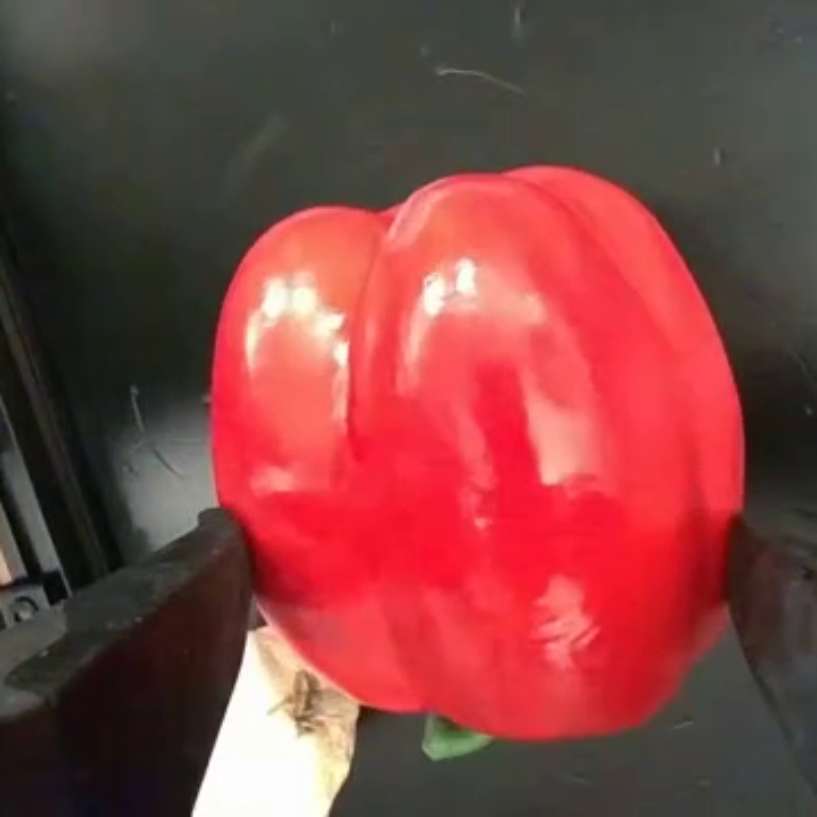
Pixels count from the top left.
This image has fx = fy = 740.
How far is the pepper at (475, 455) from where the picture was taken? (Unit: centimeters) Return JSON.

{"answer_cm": 9.1}

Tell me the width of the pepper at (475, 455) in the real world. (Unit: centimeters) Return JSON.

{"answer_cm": 7.6}

